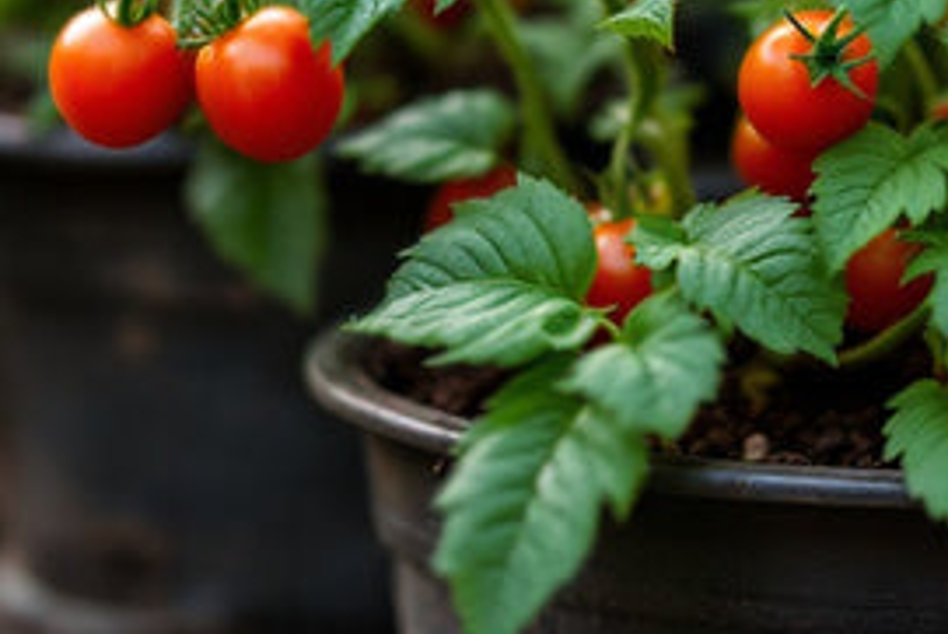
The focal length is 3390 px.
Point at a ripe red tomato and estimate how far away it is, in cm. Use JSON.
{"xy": [271, 85], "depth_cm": 64.1}
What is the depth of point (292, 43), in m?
0.645
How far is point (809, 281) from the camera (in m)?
0.626
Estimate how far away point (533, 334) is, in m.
0.610
